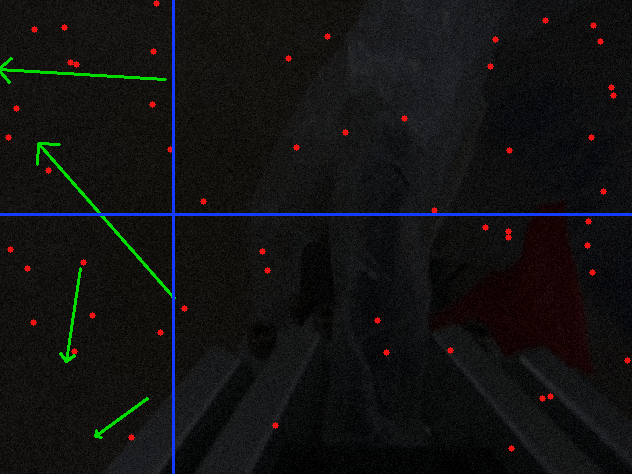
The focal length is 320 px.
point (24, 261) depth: 11.3 in
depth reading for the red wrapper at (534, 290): 5.3 in
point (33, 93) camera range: 12.9 in
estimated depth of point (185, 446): 2.5 in
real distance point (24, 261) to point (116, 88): 6.4 in
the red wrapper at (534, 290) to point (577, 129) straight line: 3.4 in
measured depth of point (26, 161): 12.2 in
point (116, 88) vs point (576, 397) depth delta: 11.2 in
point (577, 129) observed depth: 6.7 in
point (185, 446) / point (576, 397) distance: 3.3 in
